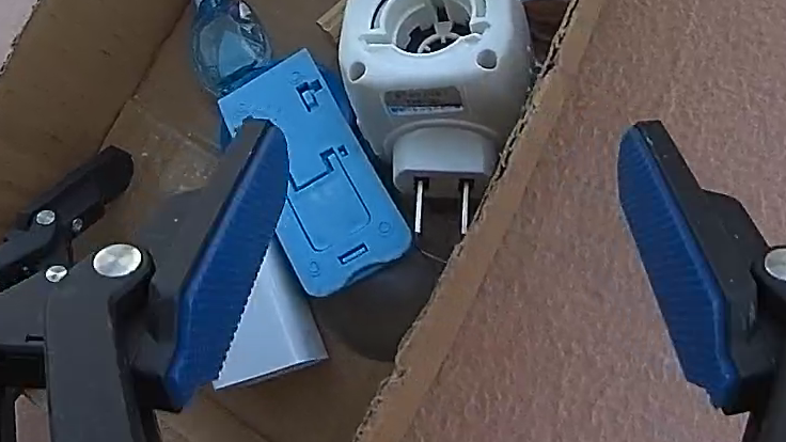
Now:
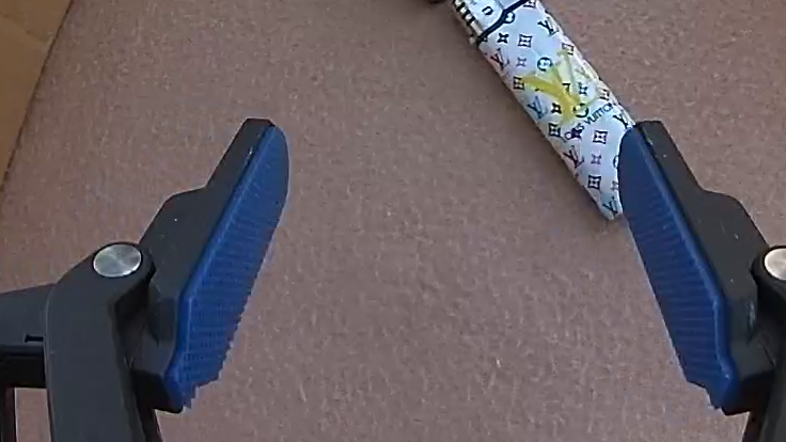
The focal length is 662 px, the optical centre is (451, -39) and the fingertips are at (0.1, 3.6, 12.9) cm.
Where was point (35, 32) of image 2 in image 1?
[566, 93]
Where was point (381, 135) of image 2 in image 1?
out of view
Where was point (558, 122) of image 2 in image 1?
out of view
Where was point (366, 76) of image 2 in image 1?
out of view
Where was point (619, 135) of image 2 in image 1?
out of view
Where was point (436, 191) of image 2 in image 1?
out of view
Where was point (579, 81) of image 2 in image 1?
out of view
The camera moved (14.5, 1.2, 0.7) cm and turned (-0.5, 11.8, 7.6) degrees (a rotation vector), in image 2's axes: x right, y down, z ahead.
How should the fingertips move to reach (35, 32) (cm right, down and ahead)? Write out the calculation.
Match in image 1: (566, 93)
Lens distortion: too large to triangulate
Depth ≈ 19.8 cm
Right of the camera ≈ -14.6 cm
Down from the camera ≈ 2.5 cm
From the fingertips = (right, down, depth) − fingertips = (-14.6, 2.5, 19.8) − (0.1, 3.6, 12.9) = (-14.7, -1.1, 6.9) cm
Between the fingers? no
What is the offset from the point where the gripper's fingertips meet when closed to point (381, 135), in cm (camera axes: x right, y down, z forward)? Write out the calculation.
Match in image 1: out of view, so can't triangulate
Depth ≈ 19.1 cm
Right of the camera ≈ -2.1 cm
Down from the camera ≈ 5.2 cm
From the fingertips = (right, down, depth) − fingertips = (-2.1, 5.2, 19.1) − (0.1, 3.6, 12.9) = (-2.2, 1.6, 6.2) cm
Between the fingers? no
